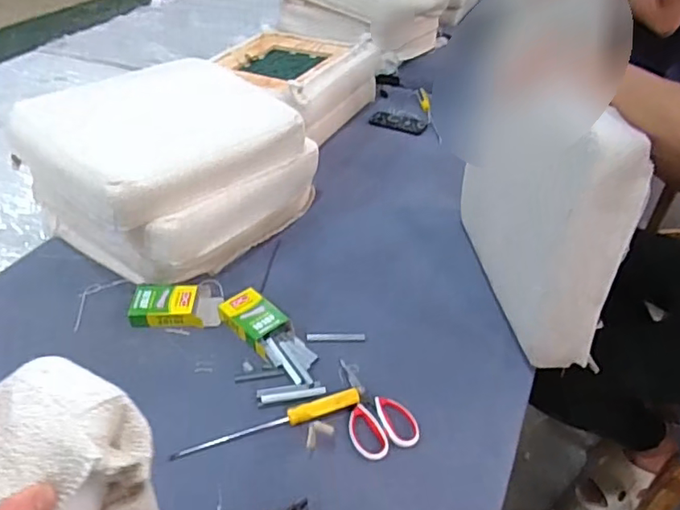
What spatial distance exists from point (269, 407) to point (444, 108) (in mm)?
1109

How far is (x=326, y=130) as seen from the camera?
1.548 meters

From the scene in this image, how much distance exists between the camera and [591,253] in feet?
2.516

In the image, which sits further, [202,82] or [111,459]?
[202,82]

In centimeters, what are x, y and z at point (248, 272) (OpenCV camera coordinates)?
(-18.0, 3.4, 110.3)

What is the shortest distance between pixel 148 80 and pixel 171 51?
134.8 cm

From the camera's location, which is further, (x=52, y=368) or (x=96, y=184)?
(x=96, y=184)

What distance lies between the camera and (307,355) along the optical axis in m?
0.939

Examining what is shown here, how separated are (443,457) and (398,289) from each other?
1.143 feet

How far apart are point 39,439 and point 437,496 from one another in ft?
1.911

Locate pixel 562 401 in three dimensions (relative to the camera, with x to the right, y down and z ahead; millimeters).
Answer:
(470, 311, 1193)

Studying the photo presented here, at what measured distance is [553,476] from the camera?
159.1 centimetres

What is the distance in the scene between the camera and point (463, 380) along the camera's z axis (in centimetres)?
89.6

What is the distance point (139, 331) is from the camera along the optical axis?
977 mm

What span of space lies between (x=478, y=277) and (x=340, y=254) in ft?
0.910

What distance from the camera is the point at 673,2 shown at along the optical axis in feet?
4.400

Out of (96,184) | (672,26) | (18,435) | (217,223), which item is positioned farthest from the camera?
(672,26)

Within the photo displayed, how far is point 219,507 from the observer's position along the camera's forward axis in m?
0.739

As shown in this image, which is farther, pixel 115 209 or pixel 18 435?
pixel 115 209

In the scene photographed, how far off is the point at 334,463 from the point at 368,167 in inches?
31.19

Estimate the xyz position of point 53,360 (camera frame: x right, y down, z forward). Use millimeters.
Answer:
(-184, 68, 363)

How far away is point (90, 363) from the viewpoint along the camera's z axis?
90.9 cm

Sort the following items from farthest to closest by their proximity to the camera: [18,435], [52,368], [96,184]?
[96,184] > [52,368] > [18,435]
